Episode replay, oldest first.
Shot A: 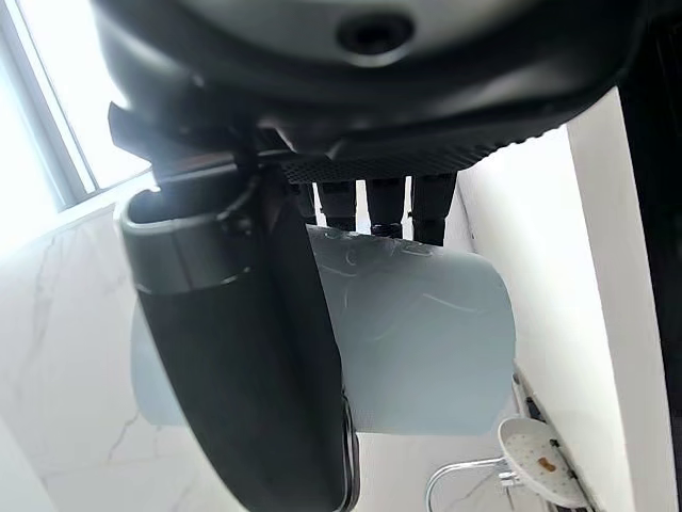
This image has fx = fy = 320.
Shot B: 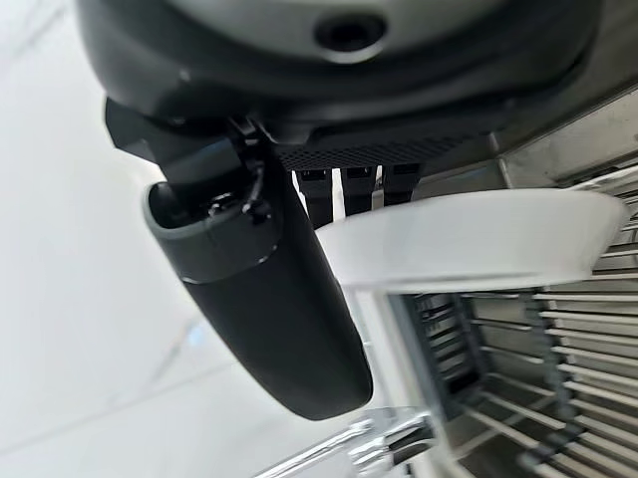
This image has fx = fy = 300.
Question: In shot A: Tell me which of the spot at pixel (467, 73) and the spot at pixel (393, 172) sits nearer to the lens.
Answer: spot at pixel (467, 73)

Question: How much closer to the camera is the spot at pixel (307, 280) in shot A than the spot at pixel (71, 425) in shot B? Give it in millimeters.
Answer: 276

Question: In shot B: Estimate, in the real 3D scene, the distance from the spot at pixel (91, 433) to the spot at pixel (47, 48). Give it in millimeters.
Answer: 490

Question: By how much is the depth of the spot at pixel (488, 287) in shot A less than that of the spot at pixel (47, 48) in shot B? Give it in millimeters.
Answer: 282

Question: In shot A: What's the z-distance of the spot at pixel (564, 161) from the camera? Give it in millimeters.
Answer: 232

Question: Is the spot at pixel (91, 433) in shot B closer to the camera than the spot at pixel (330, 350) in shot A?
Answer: No.

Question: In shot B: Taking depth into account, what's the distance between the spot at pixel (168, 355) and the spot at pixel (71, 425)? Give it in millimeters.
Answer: 128

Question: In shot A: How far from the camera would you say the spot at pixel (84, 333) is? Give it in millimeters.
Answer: 860

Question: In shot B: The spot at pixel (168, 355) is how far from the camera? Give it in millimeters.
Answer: 373

